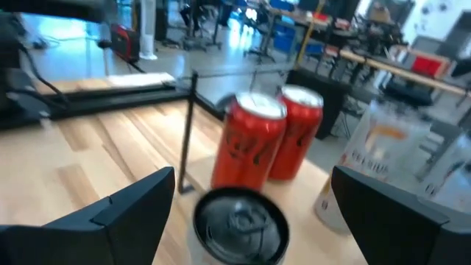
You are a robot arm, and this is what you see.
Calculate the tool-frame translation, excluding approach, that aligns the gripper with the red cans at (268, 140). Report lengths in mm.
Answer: 25 mm right; 35 mm down
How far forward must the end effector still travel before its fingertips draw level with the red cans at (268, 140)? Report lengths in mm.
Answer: 127 mm
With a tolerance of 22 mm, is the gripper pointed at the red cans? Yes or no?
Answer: No
